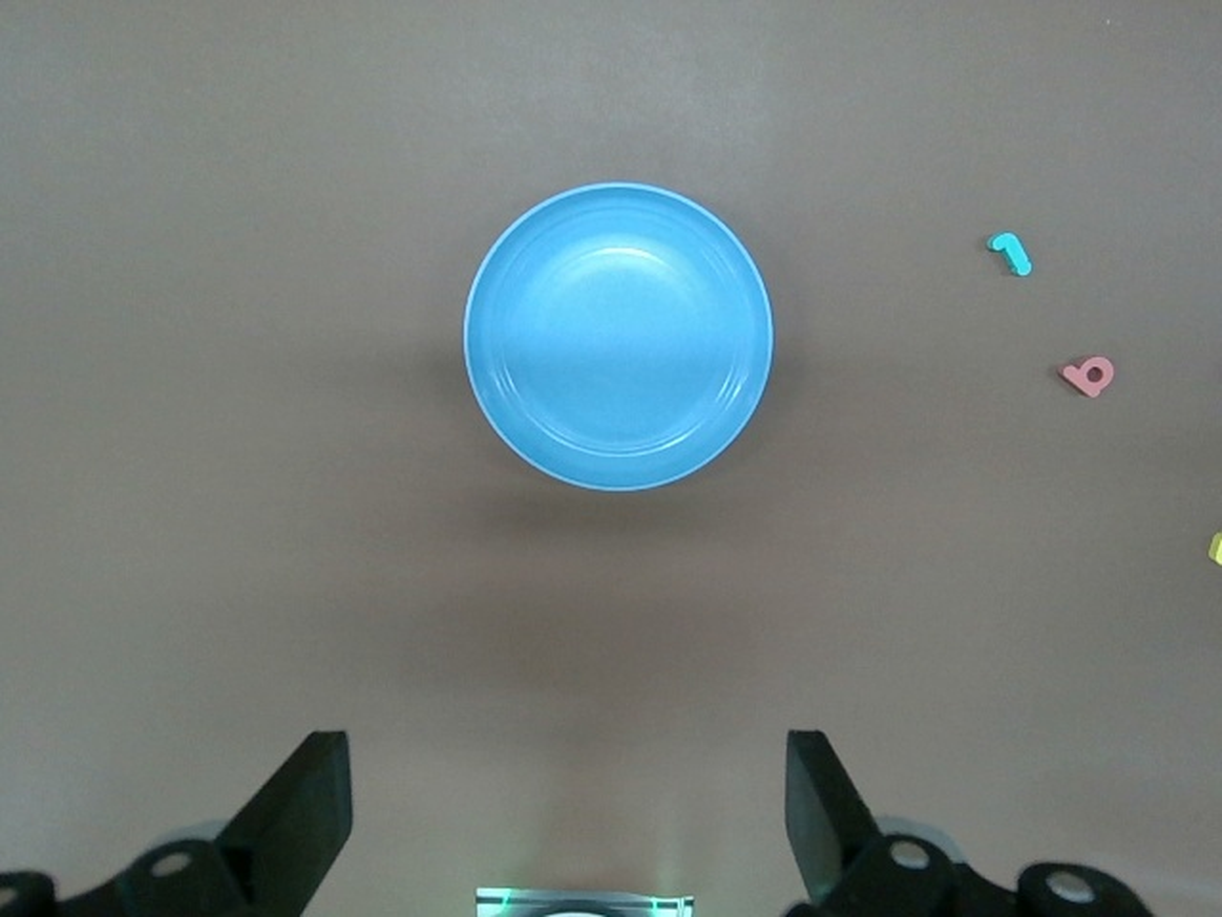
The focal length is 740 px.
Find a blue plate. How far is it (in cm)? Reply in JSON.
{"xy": [617, 339], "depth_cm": 49.2}
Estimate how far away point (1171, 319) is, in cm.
49.3
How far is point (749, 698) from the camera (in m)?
0.585
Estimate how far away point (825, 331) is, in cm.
49.5
